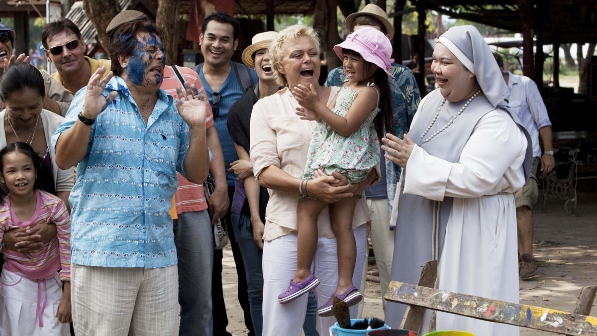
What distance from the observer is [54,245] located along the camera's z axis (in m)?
3.43

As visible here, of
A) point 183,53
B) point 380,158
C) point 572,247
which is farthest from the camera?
point 183,53

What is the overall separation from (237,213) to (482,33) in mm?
46303

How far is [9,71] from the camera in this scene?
3303 millimetres

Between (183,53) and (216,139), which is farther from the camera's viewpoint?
(183,53)

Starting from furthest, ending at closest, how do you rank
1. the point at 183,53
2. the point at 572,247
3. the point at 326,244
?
1. the point at 183,53
2. the point at 572,247
3. the point at 326,244

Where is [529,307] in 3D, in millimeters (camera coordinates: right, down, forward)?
(864, 522, 2316)

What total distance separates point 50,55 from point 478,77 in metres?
2.66

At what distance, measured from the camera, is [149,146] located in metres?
2.83

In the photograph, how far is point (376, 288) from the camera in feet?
20.5

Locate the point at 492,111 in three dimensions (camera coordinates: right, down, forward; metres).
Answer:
(0.98, -0.29, 3.12)

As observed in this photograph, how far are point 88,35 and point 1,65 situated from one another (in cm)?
636

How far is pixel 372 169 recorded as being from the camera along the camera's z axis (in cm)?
331

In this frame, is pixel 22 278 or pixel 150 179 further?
pixel 22 278

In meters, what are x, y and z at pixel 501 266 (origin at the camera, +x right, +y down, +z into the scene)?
(1.01, 0.49, 3.08)

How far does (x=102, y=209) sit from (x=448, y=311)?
1.55 metres

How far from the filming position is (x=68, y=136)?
265 centimetres

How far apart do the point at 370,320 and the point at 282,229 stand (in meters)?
0.76

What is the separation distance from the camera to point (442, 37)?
3111 millimetres

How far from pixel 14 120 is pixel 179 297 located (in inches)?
55.8

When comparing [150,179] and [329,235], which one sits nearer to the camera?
[150,179]

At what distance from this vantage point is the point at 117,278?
2764 mm

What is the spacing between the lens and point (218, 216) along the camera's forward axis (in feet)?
13.1
